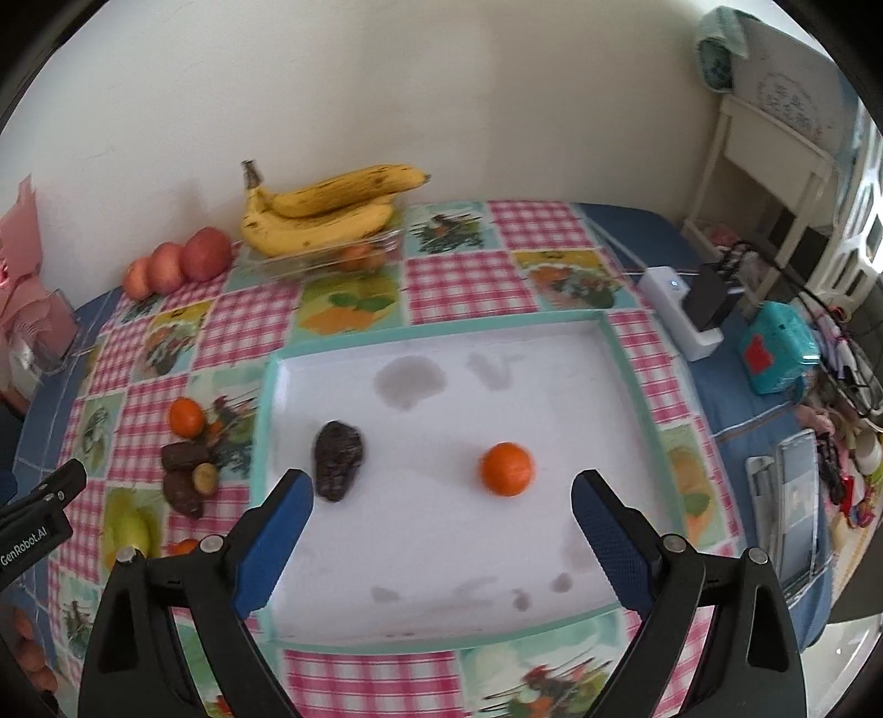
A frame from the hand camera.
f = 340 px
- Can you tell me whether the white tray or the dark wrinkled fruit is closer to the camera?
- The dark wrinkled fruit.
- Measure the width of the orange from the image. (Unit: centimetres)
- About 3.9 cm.
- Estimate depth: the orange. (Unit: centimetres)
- About 20.9 cm.
